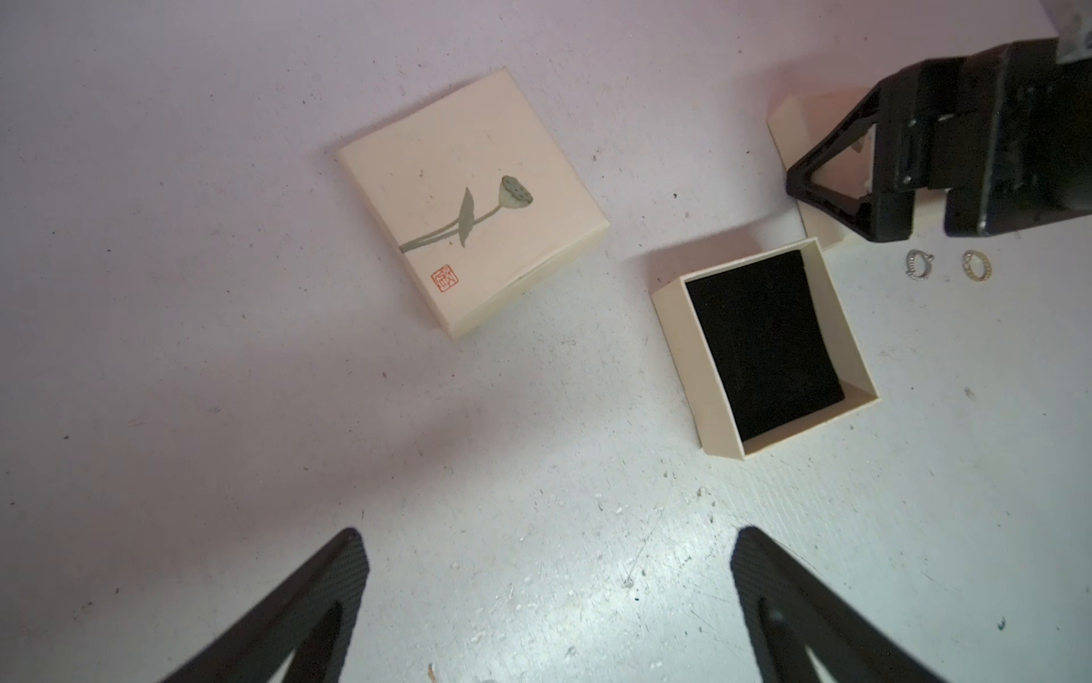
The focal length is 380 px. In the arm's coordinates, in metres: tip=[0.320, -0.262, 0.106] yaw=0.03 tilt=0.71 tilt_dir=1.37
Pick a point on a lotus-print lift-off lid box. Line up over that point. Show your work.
Lotus-print lift-off lid box: at (483, 207)
Where the gripper would land: (511, 493)
Offset right in the picture ~ -0.018 m
Offset up in the picture ~ 0.117 m
Picture right, in the arm's axes = (cos(yaw), sin(yaw)) = (cos(0.03), sin(0.03)) = (1.000, 0.030)
Picture up, in the arm's axes = (-sin(yaw), cos(yaw)) = (-0.030, 1.000)
Move = offset right * picture right + offset up * picture up = -0.018 * (1.000, 0.030) + 0.117 * (-0.030, 1.000) = (-0.022, 0.116) m
Target = tip + move = (0.320, -0.262) + (-0.022, 0.116) = (0.298, -0.146) m
Length of the move = sqrt((-0.022)**2 + 0.116**2) = 0.118 m
Lined up already (within 0.02 m)? 0.118 >= 0.02, so no
